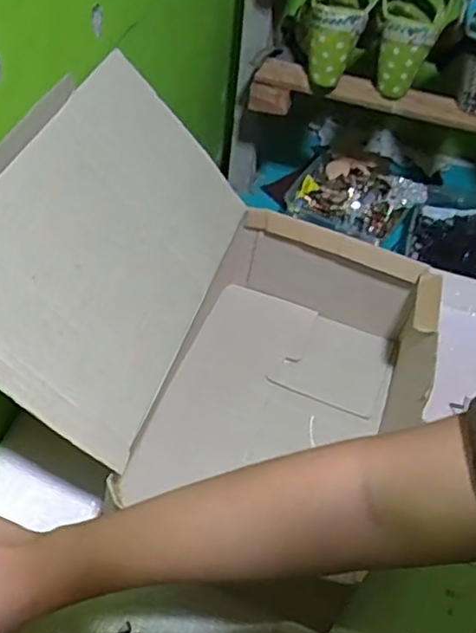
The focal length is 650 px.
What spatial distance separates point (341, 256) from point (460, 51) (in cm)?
33.6

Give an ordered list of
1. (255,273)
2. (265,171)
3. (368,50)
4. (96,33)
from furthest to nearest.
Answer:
(265,171)
(368,50)
(255,273)
(96,33)

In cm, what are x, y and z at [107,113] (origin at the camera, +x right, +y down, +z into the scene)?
(-10.8, -16.8, 53.5)

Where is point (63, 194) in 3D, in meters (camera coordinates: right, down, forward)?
(-0.130, -0.091, 0.482)

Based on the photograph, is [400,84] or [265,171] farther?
[265,171]

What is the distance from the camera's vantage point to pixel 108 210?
517 millimetres

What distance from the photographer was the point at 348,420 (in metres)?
0.627

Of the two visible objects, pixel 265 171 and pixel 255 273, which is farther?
pixel 265 171

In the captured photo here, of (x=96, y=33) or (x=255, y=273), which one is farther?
(x=255, y=273)

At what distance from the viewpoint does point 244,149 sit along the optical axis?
98.5 cm

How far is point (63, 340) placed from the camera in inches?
17.73

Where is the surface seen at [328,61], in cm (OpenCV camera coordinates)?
(10.4, -29.5, 76.5)

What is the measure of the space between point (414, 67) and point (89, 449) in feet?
1.879

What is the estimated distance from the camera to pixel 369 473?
337 millimetres

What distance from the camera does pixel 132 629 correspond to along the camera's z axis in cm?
48.5

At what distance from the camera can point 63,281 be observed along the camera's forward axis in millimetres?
465

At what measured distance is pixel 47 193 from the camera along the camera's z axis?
0.469 meters

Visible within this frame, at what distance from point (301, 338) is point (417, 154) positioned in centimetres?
60.2

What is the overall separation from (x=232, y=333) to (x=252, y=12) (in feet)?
1.456

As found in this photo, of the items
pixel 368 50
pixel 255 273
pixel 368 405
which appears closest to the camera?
pixel 368 405

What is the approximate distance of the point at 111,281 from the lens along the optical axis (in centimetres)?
49.9

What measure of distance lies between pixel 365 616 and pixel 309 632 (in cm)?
4.6

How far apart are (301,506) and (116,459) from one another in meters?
0.154
